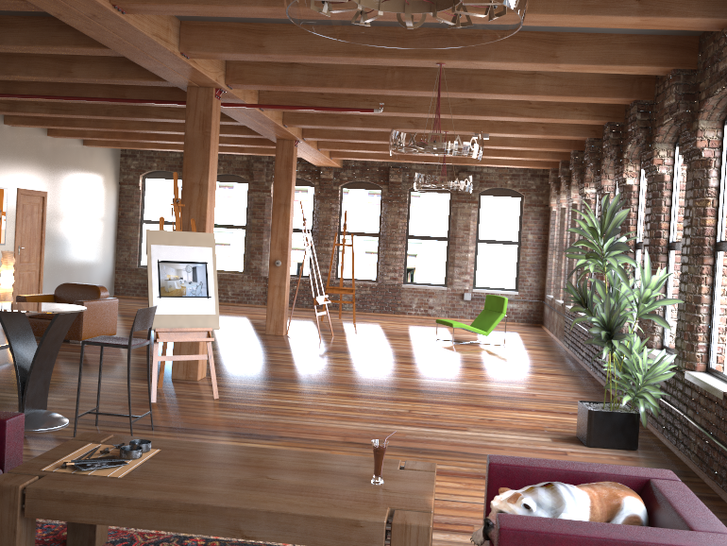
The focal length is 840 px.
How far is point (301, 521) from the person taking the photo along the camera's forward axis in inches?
124

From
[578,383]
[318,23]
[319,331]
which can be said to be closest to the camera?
[318,23]

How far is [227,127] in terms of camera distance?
13168mm

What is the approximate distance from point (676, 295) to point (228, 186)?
1225 centimetres

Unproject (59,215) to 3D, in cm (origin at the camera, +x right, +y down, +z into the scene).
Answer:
(-573, -108, 1574)

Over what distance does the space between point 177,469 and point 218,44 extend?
14.9 ft

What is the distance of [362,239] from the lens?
18016mm

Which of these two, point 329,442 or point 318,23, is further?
point 329,442

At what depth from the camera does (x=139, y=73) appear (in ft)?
28.8

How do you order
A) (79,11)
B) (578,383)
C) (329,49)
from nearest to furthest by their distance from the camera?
(79,11) < (329,49) < (578,383)

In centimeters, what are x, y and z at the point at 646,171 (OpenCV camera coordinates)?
(290, -104, 857)

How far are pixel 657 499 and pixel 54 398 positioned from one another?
567cm

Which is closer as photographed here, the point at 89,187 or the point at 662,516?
the point at 662,516

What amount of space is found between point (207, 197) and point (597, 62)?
163 inches

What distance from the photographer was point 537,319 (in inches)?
690

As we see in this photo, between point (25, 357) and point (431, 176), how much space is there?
6122 millimetres

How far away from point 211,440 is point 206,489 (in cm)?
307

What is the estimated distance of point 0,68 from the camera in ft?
29.3

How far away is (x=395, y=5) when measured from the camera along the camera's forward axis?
2.92 m

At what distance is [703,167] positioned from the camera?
6.72 meters

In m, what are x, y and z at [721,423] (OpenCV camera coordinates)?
(2.47, 1.04, 5.79)

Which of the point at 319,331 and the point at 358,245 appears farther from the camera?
the point at 358,245

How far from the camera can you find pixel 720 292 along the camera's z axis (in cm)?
651
